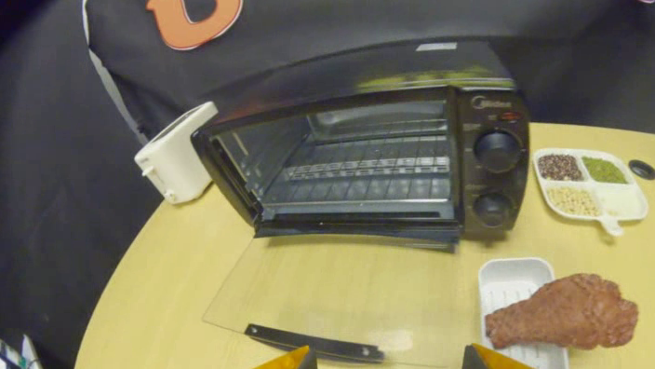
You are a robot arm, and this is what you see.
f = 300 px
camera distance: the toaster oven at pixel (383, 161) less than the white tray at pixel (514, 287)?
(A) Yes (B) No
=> B
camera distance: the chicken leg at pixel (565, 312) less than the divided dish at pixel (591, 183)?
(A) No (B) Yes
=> B
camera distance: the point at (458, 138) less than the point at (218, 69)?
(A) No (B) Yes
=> B
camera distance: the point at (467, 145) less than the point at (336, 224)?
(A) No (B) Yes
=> B
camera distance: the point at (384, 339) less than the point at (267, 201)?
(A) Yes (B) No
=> A
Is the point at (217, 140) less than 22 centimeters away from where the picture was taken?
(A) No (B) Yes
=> A
